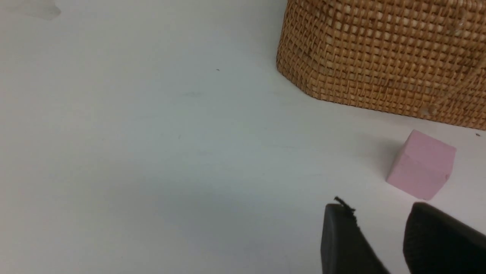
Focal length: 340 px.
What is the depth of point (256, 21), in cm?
43.7
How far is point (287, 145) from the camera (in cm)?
29.0
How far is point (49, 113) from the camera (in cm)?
27.6
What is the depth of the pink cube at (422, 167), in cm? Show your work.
Actual size ≈ 4.7 cm
Endpoints: (410, 194), (435, 139)
Size in pixels = sqrt((435 - 410)^2 + (194 - 139)^2) = 60 px
Distance = focal length * actual size / size in pixels = 340 * 4.7 / 60 = 26.6 cm
